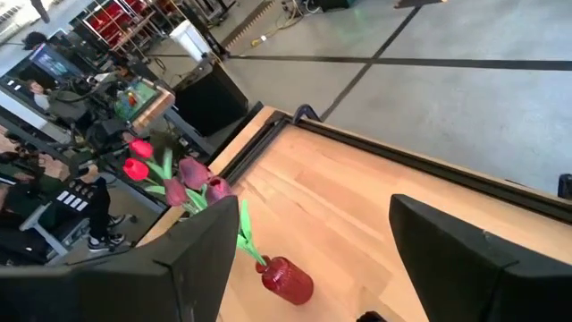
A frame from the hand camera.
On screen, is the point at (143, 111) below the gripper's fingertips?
No.
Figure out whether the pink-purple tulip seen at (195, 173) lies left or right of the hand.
Looks like left.
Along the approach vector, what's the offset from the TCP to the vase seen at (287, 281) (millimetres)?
282mm more.
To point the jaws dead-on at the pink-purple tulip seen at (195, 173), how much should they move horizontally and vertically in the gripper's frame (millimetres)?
Move 131mm to the left and 100mm down.
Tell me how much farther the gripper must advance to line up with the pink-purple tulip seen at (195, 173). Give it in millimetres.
Estimated 259mm.
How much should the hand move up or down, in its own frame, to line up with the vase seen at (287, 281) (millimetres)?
Shift 305mm down.
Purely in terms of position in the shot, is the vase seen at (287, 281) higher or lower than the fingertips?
In the shot, the vase seen at (287, 281) appears lower than the fingertips.
